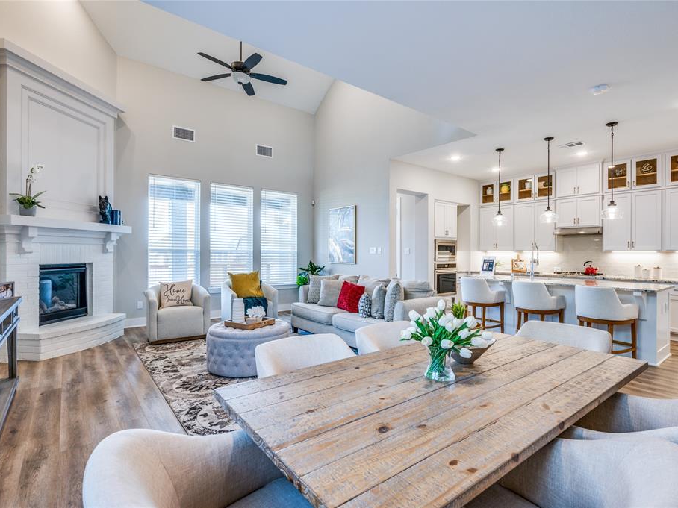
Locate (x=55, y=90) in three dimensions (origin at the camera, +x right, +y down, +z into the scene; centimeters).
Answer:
(-351, -203, 452)

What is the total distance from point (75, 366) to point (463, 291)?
4.65m

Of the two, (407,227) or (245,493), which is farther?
(407,227)

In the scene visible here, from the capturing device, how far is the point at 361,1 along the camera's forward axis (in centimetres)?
225

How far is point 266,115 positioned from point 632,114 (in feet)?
19.5

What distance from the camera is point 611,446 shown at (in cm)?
102

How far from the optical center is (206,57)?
4.75 m

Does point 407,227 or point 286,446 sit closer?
point 286,446

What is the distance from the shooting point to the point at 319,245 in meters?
7.81

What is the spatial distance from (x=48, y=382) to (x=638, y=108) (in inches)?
257

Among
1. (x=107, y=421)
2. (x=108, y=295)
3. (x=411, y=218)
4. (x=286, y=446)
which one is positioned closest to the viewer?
(x=286, y=446)

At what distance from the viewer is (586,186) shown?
5961mm

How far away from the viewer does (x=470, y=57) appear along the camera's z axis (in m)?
2.91

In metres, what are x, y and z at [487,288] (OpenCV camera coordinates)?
(1.94, 0.45, 4.68)

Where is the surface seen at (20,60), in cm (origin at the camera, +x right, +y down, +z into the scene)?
(-355, -216, 406)

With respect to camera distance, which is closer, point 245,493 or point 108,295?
point 245,493

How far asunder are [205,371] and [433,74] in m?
3.59

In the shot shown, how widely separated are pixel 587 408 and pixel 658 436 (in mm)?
184

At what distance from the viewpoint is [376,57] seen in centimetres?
297

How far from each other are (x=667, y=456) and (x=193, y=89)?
7.44m

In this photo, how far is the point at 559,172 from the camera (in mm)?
6304

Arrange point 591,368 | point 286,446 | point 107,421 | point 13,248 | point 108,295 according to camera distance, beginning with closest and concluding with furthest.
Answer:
point 286,446 → point 591,368 → point 107,421 → point 13,248 → point 108,295

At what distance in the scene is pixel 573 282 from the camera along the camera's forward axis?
16.4ft
